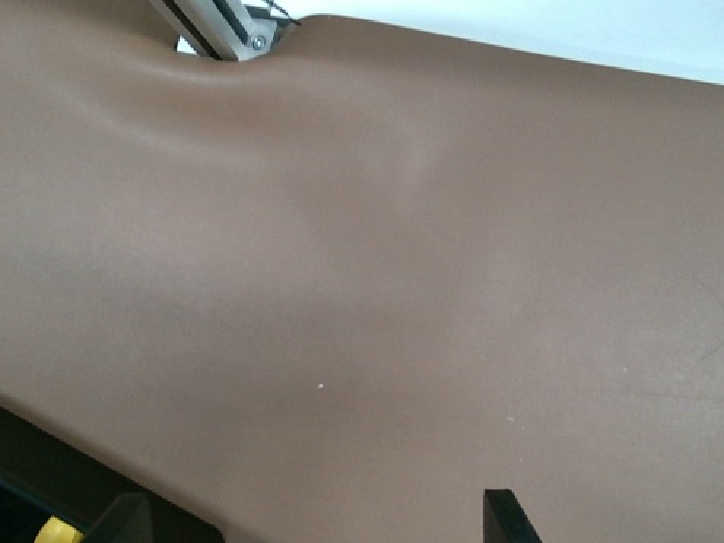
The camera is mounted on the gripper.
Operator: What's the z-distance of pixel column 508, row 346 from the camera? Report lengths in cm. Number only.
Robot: 40
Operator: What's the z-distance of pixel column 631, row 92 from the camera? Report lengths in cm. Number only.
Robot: 41
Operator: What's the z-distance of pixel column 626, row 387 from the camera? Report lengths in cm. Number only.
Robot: 38
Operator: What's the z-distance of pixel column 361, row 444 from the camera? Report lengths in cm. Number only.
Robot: 41
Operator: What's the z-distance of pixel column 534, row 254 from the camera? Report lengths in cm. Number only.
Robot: 40
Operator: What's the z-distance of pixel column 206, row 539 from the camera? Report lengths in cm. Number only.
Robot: 40
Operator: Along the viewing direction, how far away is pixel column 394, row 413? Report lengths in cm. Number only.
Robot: 41
